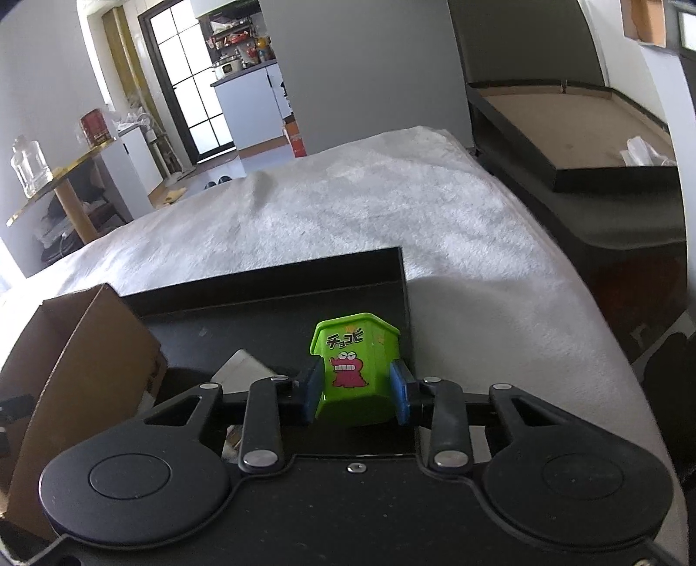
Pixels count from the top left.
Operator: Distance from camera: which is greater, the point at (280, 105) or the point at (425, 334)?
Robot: the point at (280, 105)
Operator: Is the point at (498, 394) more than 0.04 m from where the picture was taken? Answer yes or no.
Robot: yes
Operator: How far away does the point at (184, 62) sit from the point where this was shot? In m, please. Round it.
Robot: about 2.3 m
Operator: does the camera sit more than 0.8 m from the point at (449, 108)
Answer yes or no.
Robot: yes
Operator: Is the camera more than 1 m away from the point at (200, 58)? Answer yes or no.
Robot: yes
